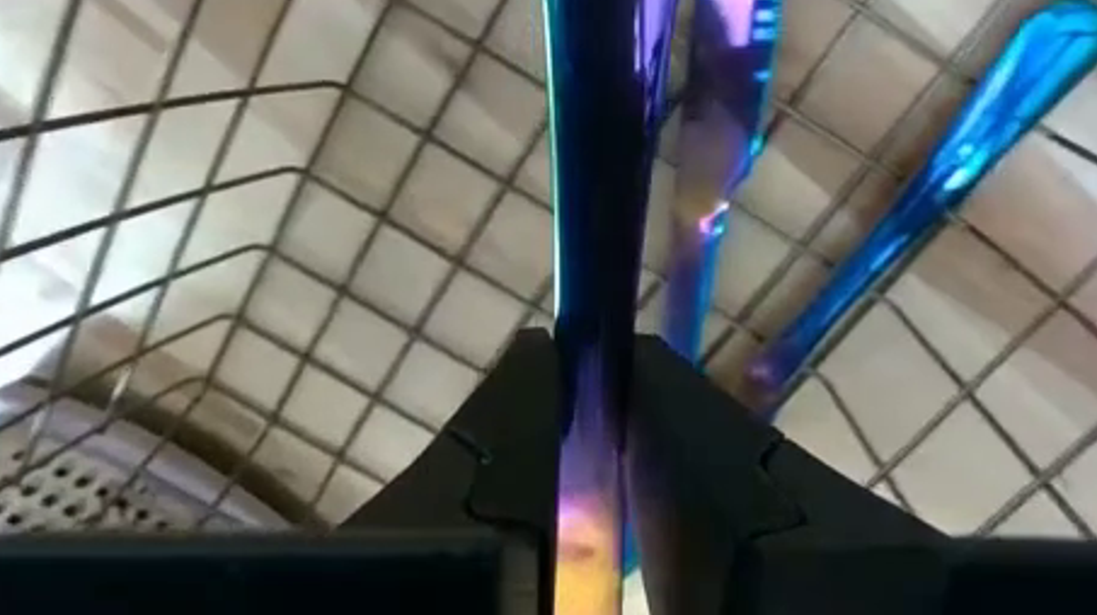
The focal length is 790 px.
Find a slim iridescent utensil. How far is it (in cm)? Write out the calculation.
Location: (1057, 47)
Opposite edges: (743, 385), (1093, 6)
Size in the image = sqrt((1093 - 743)^2 + (385 - 6)^2) = 516 px
Actual size: about 12.8 cm
Depth = focal length * actual size / size in the image = 790 * 12.8 / 516 = 19.6 cm
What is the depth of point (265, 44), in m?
0.218
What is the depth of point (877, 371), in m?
0.227
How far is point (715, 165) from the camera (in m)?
0.207
